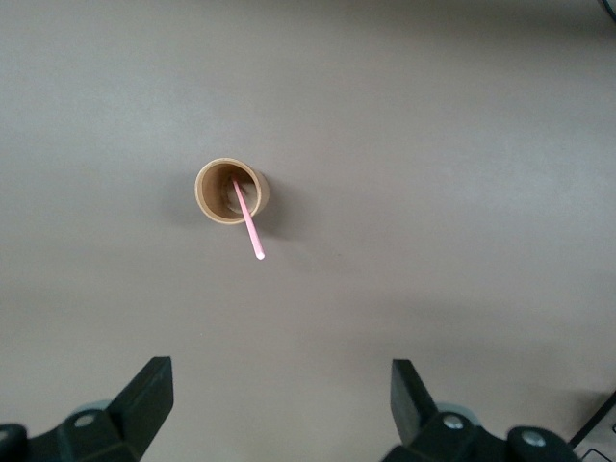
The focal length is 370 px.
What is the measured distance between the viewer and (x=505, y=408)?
2.065ft

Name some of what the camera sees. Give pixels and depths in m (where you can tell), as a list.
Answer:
- tan cup (232, 191)
- table (280, 398): 0.620 m
- chopstick (248, 224)

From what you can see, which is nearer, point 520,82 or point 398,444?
point 520,82

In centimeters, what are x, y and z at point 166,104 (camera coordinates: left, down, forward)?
(22.0, -19.5, 56.5)

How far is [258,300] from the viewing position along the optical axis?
0.601 meters

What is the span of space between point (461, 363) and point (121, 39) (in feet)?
2.430

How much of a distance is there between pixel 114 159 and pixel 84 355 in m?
0.324

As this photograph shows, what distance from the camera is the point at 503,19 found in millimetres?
560

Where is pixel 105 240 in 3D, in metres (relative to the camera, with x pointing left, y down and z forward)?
(0.324, 0.012, 0.585)

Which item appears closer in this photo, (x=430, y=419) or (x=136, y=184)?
(x=430, y=419)

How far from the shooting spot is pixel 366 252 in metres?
0.595

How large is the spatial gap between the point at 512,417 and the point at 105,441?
2.346 feet

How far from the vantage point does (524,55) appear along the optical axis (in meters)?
0.567

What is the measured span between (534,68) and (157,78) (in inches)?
22.77

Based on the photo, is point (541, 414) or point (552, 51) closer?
point (552, 51)

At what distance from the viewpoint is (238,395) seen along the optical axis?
0.618 meters

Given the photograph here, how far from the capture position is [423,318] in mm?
609

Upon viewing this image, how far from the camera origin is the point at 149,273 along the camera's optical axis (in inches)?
23.34
